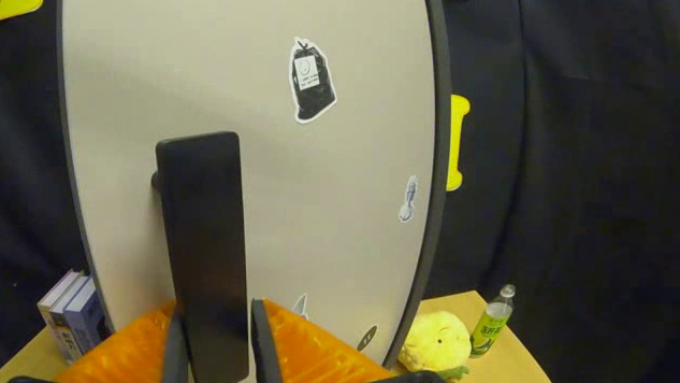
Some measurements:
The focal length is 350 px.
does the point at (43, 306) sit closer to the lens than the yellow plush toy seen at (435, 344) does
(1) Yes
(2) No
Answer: 1
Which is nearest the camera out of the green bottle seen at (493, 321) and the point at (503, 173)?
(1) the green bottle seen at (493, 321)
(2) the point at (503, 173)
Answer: 1
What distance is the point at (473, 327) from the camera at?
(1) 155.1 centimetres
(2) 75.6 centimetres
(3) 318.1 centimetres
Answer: 2
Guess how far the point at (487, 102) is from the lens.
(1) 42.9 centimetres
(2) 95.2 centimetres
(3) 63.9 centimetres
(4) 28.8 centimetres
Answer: 2
